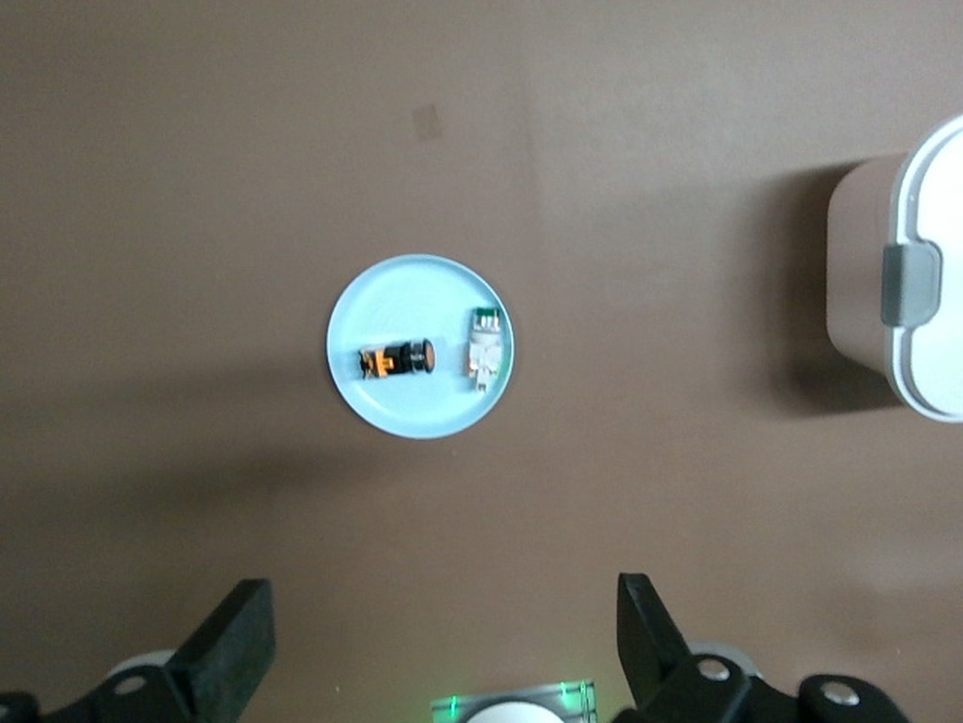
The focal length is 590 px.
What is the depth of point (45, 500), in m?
0.617
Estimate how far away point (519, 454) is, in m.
0.622
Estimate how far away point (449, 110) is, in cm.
54.3
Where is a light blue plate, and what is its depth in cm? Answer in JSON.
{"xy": [410, 297], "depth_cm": 57.9}
